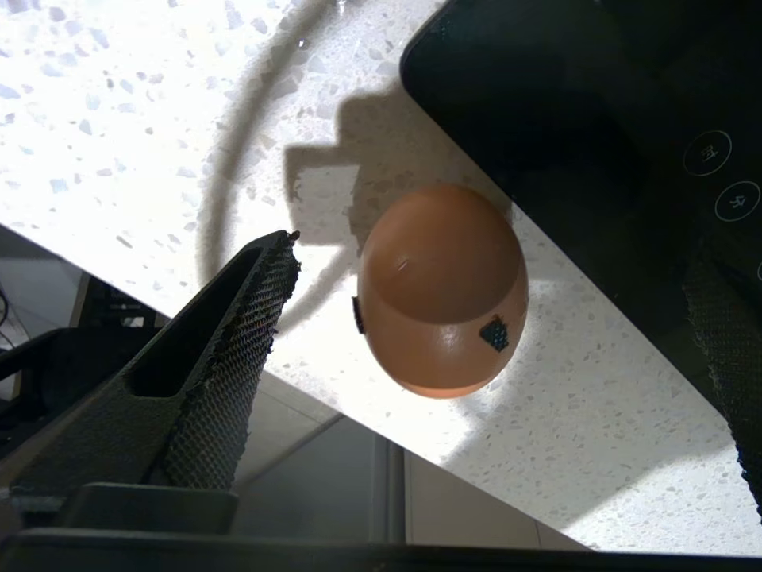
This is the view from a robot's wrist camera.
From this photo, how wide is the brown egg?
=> 4.0 cm or so.
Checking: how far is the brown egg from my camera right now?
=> About 11.5 cm from the camera.
